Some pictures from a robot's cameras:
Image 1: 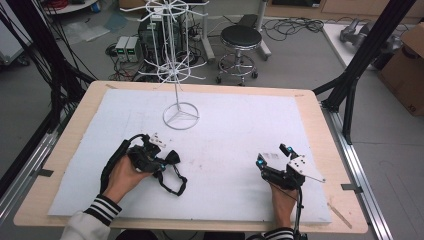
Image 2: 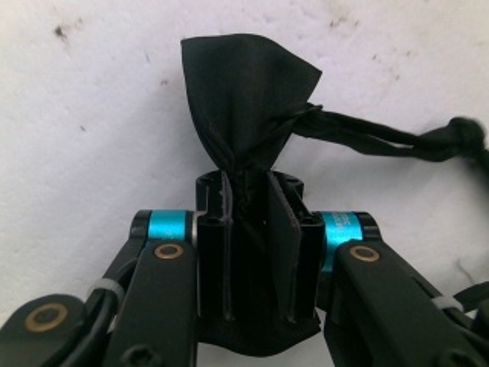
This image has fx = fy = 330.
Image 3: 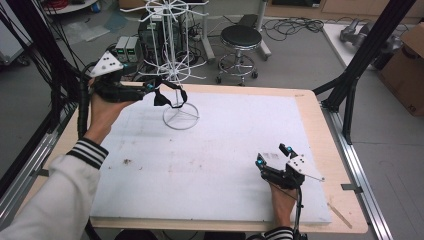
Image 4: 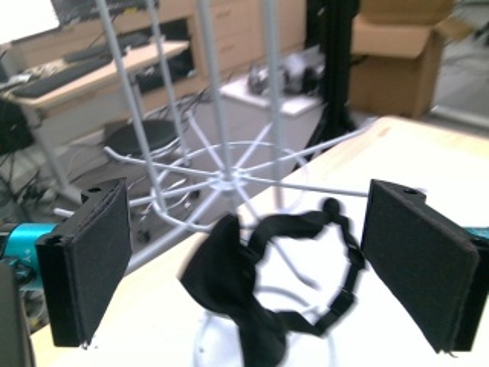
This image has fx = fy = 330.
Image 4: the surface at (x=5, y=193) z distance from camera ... 131.6 cm.
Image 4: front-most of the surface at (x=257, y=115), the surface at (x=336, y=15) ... The surface at (x=336, y=15).
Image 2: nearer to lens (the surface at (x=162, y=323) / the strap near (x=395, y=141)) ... The surface at (x=162, y=323).
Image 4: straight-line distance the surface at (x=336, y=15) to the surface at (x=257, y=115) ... 121.7 cm.
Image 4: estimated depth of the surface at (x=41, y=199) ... 169.7 cm.
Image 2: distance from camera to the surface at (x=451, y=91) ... 14.0 cm.
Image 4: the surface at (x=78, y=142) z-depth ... 235.4 cm.
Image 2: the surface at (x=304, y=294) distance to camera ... 8.1 cm.
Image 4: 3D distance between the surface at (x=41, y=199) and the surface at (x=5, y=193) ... 39.2 cm.
